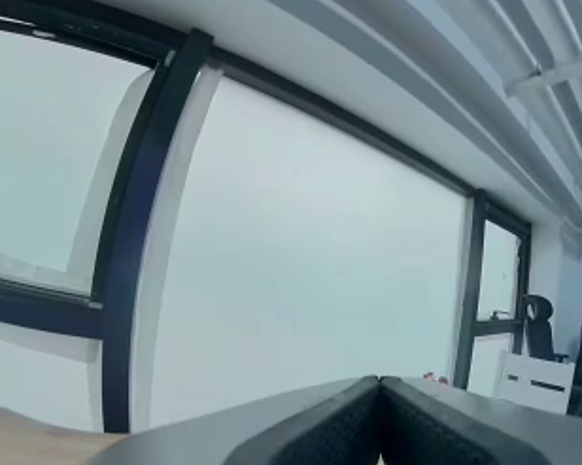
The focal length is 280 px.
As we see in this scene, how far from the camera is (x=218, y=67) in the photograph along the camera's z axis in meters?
0.93

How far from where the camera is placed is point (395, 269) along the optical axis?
1235mm

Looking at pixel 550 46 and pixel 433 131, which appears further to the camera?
pixel 433 131

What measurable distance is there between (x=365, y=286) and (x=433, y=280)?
1.492ft

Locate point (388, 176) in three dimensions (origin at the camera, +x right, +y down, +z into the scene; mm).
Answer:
(438, -262, 1242)

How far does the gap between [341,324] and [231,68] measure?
3.384 ft

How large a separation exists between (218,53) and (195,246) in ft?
2.10

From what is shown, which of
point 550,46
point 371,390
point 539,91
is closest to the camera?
point 371,390

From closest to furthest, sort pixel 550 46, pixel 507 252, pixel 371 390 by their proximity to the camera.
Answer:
pixel 371 390
pixel 550 46
pixel 507 252

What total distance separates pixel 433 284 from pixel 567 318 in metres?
2.06

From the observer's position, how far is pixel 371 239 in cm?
118.8

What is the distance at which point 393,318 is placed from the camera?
1.22 metres

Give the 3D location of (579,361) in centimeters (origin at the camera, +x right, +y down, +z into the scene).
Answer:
(232.7, 111.6, 145.7)

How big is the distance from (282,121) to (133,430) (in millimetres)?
1158

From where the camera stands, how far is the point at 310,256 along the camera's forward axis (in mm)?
1075

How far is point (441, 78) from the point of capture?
0.98 metres

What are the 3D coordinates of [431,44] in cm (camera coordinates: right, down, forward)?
(48.7, -72.5, 87.3)

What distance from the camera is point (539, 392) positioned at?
817mm

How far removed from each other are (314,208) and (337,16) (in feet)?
2.19

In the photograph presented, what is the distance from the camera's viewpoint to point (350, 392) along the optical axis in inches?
3.63

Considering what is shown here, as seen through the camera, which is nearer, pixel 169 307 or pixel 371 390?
pixel 371 390

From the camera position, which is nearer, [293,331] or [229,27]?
[229,27]

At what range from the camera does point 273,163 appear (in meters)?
1.03
